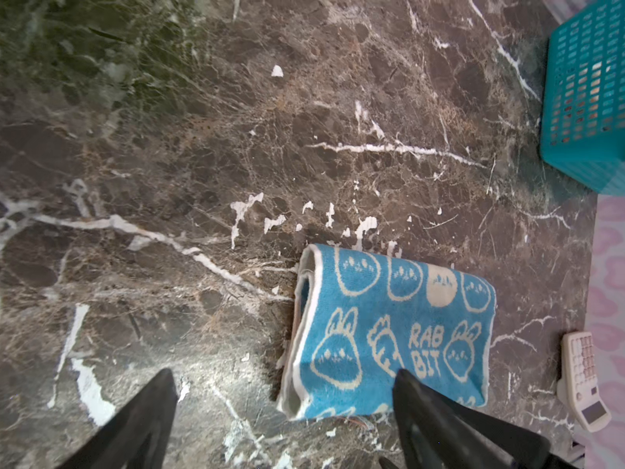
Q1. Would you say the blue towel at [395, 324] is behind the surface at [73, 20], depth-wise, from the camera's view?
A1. yep

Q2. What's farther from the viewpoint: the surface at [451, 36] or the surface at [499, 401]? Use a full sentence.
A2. Between the surface at [451, 36] and the surface at [499, 401], the greater distance from the camera belongs to the surface at [499, 401].

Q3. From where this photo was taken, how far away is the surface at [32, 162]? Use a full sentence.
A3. The camera sees the surface at [32, 162] at a depth of 12.4 centimeters.

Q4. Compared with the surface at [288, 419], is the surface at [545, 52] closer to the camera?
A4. nope

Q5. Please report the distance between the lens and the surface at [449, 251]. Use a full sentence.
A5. The estimated depth of the surface at [449, 251] from the camera is 33.7 centimeters.

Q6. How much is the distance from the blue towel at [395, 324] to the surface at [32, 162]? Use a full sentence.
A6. The blue towel at [395, 324] and the surface at [32, 162] are 29.5 centimeters apart.

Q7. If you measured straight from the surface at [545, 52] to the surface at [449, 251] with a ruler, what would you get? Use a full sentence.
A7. The vector from the surface at [545, 52] to the surface at [449, 251] has a length of 37.1 centimeters.

